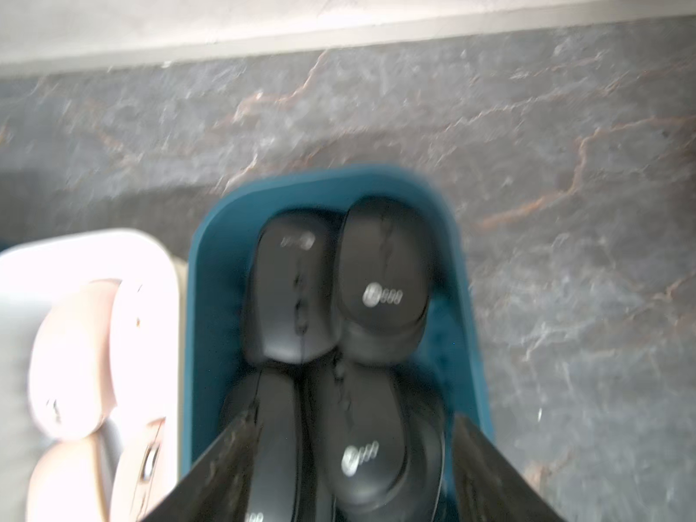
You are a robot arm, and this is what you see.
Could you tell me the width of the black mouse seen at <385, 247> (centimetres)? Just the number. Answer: 5.6
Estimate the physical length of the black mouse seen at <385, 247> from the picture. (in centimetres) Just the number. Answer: 9.3
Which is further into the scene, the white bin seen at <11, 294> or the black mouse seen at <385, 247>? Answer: white bin
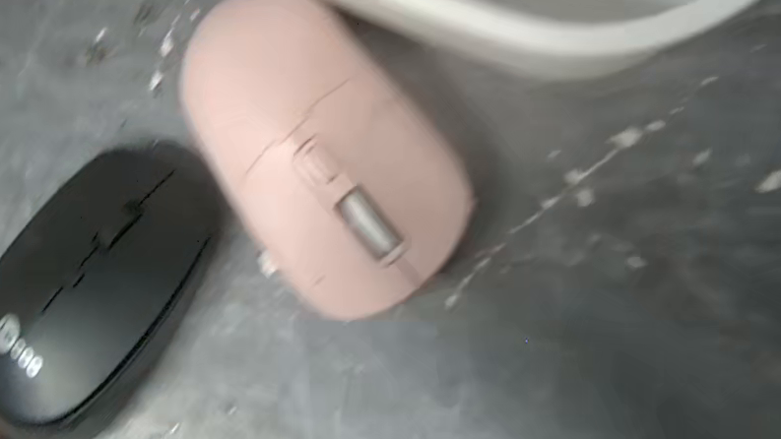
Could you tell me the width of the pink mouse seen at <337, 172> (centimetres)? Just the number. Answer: 5.5
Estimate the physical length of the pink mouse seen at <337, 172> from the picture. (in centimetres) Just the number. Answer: 10.0
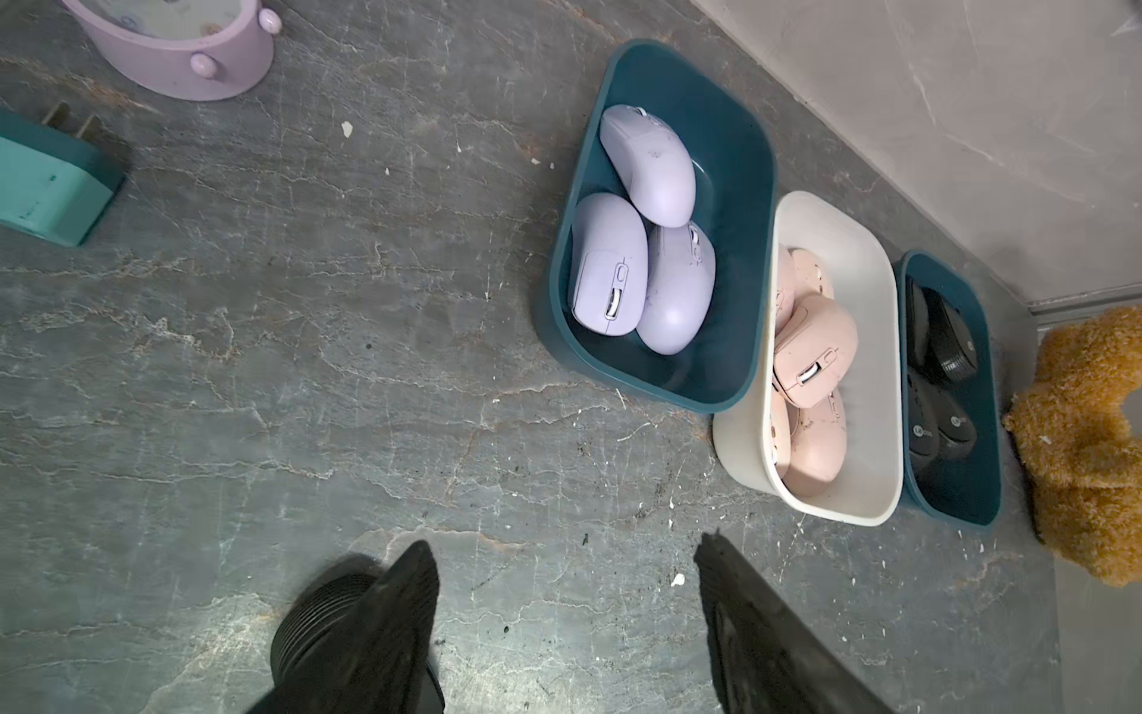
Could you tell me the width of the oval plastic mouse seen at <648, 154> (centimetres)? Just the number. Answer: 5.4
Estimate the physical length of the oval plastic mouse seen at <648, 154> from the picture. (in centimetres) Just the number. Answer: 10.4
